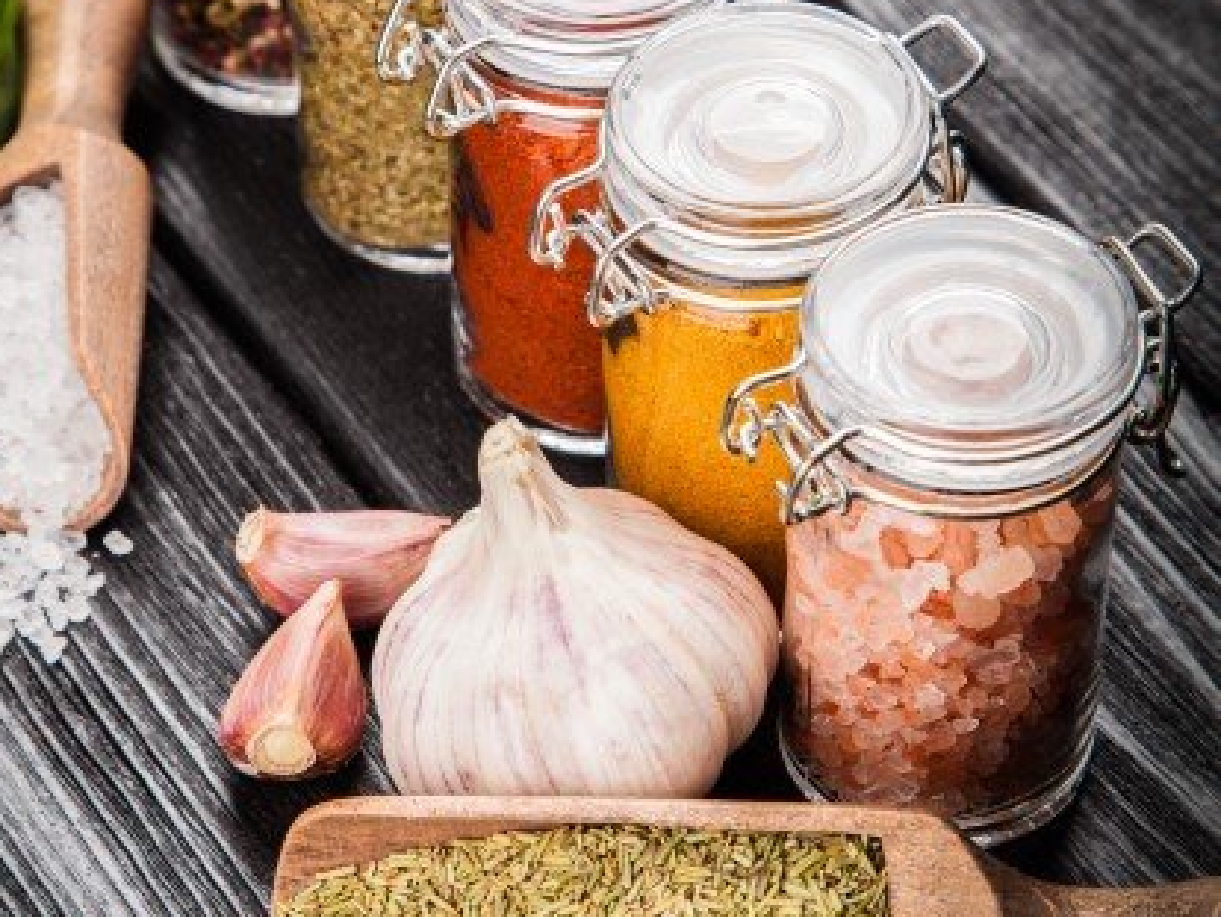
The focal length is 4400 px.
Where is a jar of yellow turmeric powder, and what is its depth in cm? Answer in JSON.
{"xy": [741, 228], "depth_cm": 64.4}
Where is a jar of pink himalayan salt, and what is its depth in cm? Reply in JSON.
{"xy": [962, 502], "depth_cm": 62.1}
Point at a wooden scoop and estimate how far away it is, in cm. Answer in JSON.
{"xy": [95, 199], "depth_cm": 74.8}
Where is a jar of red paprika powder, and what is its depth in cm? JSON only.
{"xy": [555, 66], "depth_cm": 67.6}
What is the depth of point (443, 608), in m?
0.66
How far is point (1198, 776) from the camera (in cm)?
68.2
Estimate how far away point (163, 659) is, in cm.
70.8
